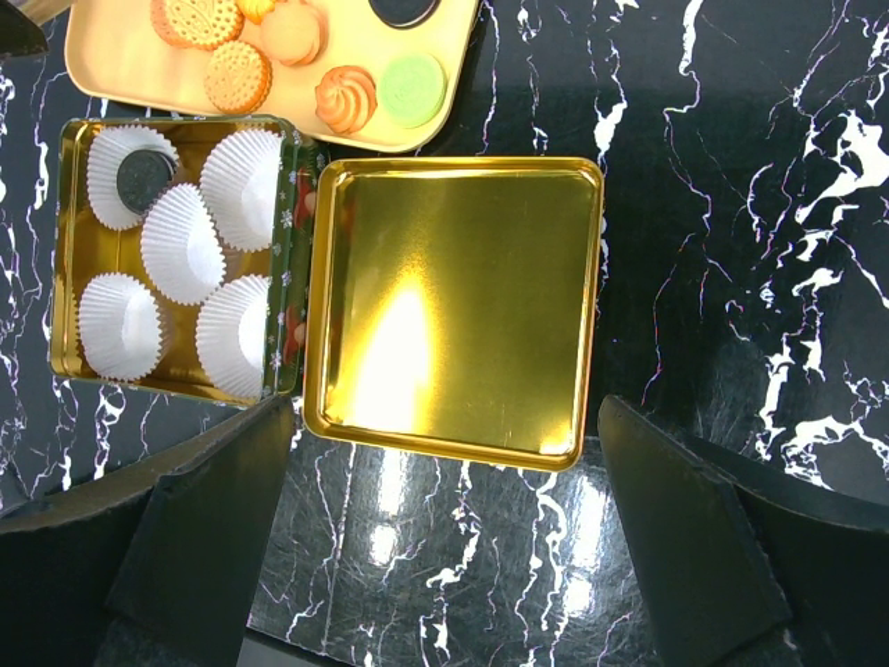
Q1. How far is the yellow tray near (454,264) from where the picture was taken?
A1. 32.9 centimetres.

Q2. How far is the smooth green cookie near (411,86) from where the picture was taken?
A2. 32.4 centimetres.

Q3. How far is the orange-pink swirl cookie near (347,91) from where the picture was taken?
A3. 33.2 centimetres.

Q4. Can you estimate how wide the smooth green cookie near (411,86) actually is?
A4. 4.1 centimetres.

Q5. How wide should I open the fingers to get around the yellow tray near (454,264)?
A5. 17.1 centimetres.

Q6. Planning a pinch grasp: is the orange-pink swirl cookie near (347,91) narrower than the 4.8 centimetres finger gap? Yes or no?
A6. Yes.

